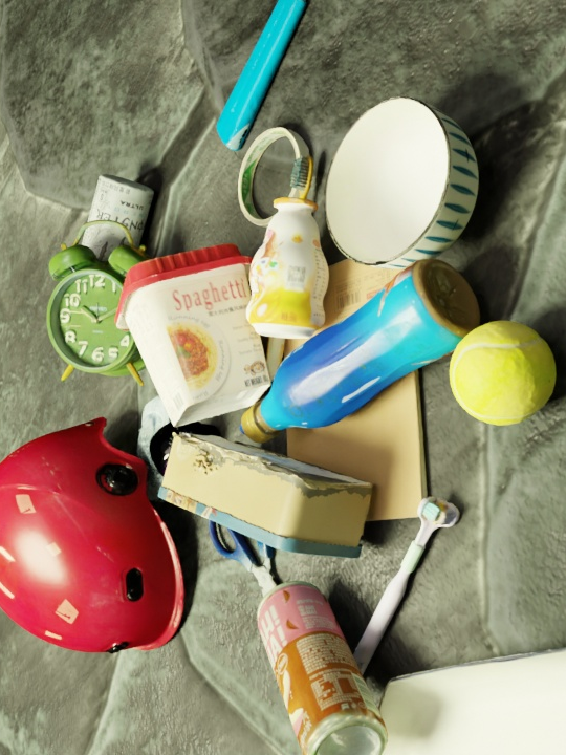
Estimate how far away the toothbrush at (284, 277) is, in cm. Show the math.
Opposite edges: (306, 154), (299, 346)
Physical size parallel to the image plane ≈ 15.9 cm
Size in pixels = √((306 − 299)² + (346 − 154)²) = 192 px
Focal length ≈ 960 px
Distance = focal length × physical size / size in pixels = 960 × 15.9 / 192 = 79.5 cm
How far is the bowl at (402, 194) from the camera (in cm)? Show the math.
Opposite edges: (400, 97), (400, 269)
Physical size parallel to the image plane ≈ 12.1 cm
Size in pixels = 269 − 97 = 172 px
Distance = focal length × physical size / size in pixels = 960 × 12.1 / 172 = 67.5 cm
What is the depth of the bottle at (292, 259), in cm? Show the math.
Opposite edges: (292, 197), (285, 339)
Physical size parallel to the image plane ≈ 11.2 cm
Size in pixels = √((292 − 285)² + (339 − 197)²) = 142 px
Distance = focal length × physical size / size in pixels = 960 × 11.2 / 142 = 75.7 cm
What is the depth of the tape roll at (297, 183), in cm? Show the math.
Opposite edges: (266, 129), (266, 226)
Physical size parallel to the image plane ≈ 8.5 cm
Size in pixels = 226 − 129 = 97 px
Distance = focal length × physical size / size in pixels = 960 × 8.5 / 97 = 84.1 cm
